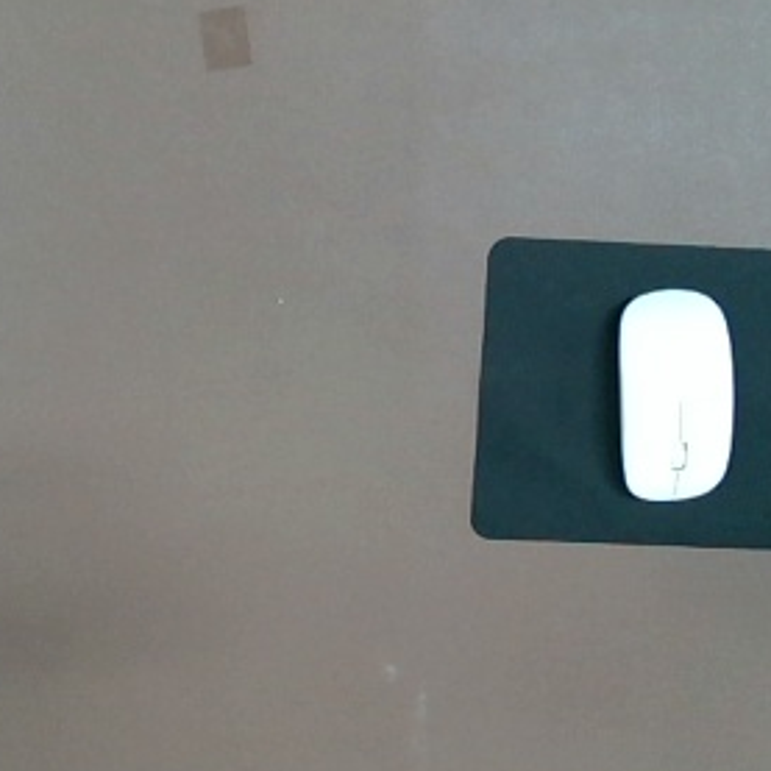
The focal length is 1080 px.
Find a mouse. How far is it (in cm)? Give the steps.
Position in the image: (674, 352)
Edge pixels: (676, 290), (676, 499)
Apparent span = 499 − 290 = 209 px
Actual span ≈ 11.0 cm
Depth = focal length × actual span ÷ apparent span = 1080 × 11.0 ÷ 209 = 56.8 cm
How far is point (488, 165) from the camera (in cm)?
56.0
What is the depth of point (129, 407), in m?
0.576
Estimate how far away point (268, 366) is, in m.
0.574
